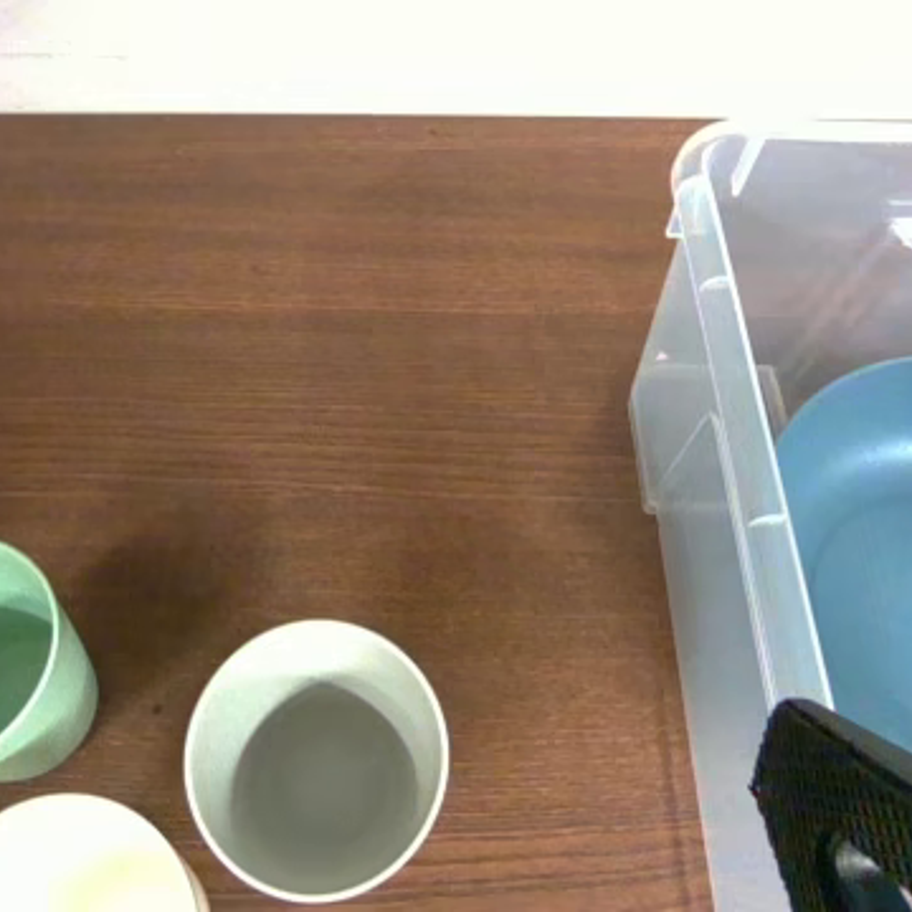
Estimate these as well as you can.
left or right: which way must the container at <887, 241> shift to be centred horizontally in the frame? left
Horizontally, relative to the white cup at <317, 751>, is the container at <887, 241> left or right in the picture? right
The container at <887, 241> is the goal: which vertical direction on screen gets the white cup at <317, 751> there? up
